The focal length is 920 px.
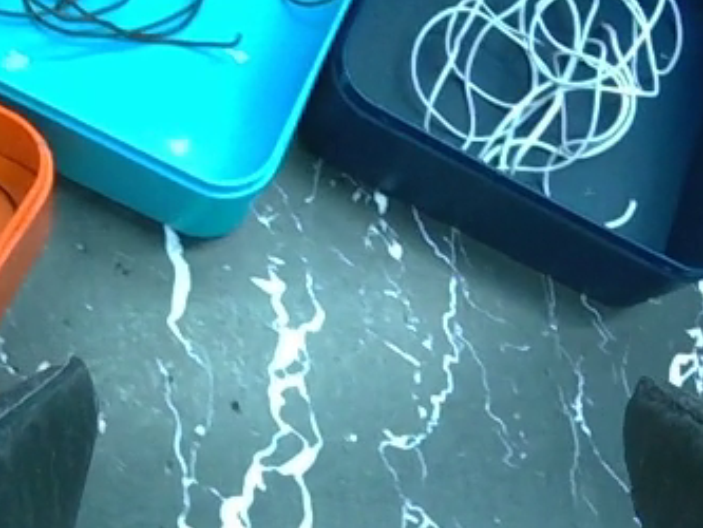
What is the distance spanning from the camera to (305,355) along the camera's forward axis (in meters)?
0.371

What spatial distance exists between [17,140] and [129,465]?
125mm

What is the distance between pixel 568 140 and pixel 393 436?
6.44 inches

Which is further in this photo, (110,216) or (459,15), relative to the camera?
(459,15)

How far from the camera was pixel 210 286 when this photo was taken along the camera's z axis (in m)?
0.367

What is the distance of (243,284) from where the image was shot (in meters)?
0.371

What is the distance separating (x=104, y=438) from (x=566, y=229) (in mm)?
197

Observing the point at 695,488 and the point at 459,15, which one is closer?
the point at 695,488

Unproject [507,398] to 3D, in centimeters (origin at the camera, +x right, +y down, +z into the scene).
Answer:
(6.8, 5.8, 39.3)

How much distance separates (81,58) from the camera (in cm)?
37.3

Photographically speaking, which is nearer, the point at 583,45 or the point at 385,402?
the point at 385,402

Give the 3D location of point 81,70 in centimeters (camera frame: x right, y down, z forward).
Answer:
(-10.9, -7.8, 37.1)

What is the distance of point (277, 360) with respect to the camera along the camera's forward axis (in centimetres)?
36.8

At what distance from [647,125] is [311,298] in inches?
7.59

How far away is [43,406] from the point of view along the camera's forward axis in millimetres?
125

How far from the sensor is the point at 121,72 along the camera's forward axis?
376 millimetres

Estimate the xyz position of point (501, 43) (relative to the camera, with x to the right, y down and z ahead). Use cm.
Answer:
(7.1, -10.4, 43.1)

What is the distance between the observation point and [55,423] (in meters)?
0.130

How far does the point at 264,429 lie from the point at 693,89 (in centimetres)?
27.6

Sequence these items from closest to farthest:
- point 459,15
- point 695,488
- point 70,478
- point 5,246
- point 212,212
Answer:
point 695,488
point 70,478
point 5,246
point 212,212
point 459,15

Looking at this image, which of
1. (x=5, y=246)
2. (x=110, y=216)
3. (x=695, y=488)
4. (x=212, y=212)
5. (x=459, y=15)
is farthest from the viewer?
(x=459, y=15)

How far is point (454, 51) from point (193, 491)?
223mm

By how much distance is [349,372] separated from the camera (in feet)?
1.231
